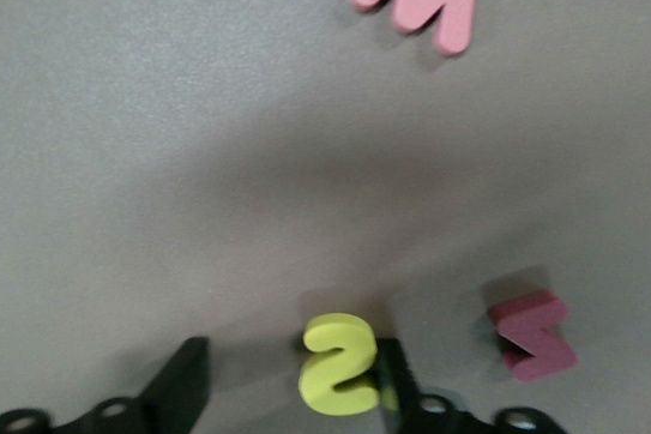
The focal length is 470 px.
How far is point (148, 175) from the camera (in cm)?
14.0
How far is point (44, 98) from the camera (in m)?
0.136
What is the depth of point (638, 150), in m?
0.141
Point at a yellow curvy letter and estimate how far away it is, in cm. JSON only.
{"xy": [333, 386], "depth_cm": 14.8}
